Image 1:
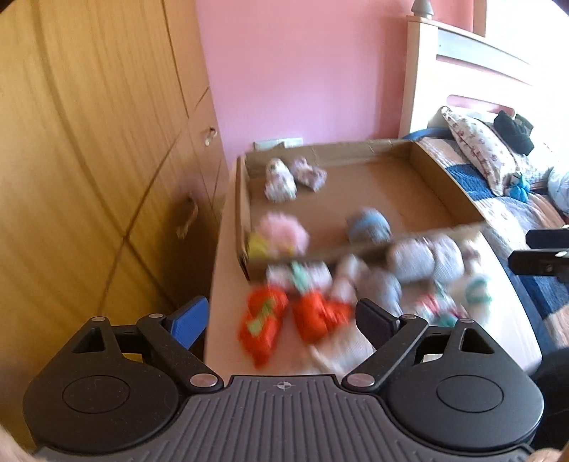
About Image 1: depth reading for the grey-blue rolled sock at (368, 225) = 28.7 centimeters
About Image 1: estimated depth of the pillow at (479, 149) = 59.9 centimeters
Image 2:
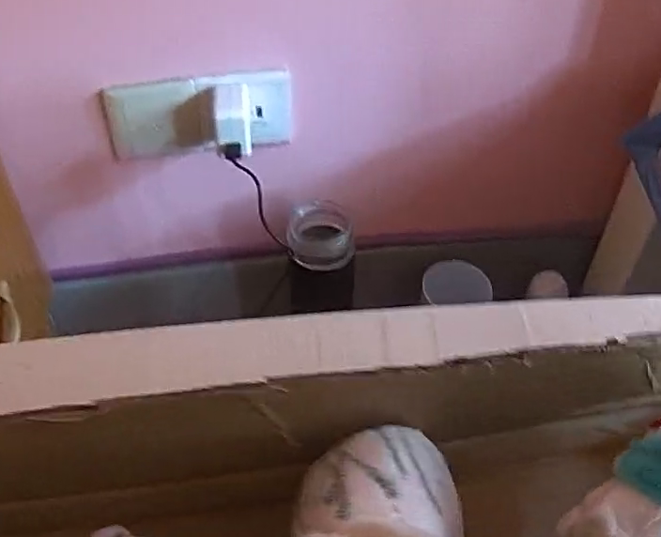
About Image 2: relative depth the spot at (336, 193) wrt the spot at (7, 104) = 15.5 centimeters
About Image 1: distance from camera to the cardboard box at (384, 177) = 41.4 centimeters
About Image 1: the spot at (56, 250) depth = 15.8 centimeters
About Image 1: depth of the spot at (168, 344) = 7.4 centimeters
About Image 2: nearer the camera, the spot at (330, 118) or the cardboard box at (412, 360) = the cardboard box at (412, 360)
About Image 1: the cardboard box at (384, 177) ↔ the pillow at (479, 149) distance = 49.0 centimeters
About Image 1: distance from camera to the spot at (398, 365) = 6.5 centimeters
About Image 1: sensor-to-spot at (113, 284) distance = 23.7 centimeters
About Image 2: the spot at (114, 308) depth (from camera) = 76.0 centimeters
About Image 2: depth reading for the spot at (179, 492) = 17.0 centimeters
